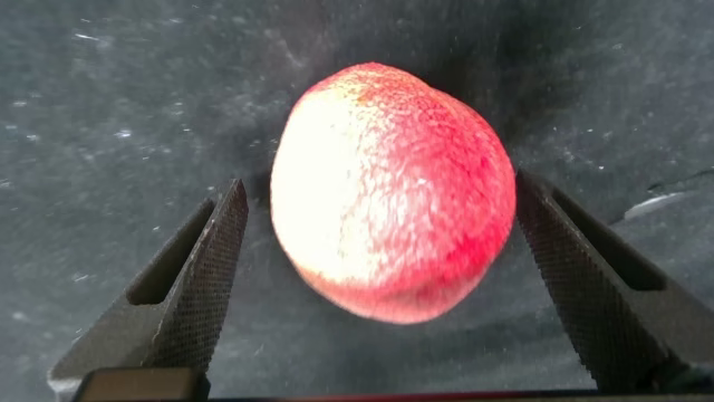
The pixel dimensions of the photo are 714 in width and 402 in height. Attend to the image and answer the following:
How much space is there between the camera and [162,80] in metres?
0.116

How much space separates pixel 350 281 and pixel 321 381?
6.26 inches

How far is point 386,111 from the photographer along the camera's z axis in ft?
0.242

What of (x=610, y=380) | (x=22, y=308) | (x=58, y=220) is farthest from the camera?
(x=22, y=308)

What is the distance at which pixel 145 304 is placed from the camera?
0.076 m

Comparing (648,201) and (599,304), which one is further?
(648,201)

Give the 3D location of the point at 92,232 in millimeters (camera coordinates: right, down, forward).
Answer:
(-105, 14, 146)

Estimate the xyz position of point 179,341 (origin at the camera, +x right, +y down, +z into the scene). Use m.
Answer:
(-0.035, 0.029, 0.074)

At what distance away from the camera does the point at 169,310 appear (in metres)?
0.072

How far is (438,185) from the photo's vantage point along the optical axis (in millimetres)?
69

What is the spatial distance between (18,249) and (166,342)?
130mm

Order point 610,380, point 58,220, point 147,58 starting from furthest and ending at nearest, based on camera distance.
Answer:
point 58,220 > point 147,58 > point 610,380

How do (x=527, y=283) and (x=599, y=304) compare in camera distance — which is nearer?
(x=599, y=304)

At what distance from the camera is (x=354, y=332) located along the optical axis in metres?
0.187

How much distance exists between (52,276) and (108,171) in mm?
66

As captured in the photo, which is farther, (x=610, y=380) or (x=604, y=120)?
(x=604, y=120)

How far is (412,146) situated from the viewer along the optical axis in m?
0.070

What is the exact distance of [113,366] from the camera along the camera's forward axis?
6.2 cm

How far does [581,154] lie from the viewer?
140mm

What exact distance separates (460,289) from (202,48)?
10.3 centimetres

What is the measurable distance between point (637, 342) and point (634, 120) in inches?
3.92

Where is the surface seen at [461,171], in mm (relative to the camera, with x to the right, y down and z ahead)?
(22, -6, 71)

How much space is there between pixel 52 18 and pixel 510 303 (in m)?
0.213
